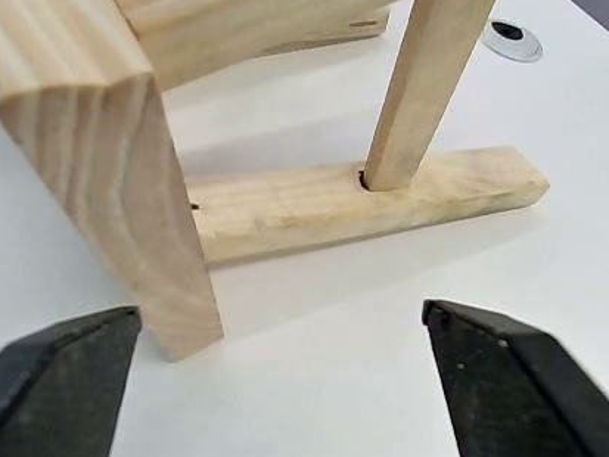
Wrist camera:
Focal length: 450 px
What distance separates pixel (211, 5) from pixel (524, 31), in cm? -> Approx. 34.5 cm.
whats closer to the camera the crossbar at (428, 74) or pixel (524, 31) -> The crossbar at (428, 74).
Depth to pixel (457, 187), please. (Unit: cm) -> Approx. 23.7 cm.
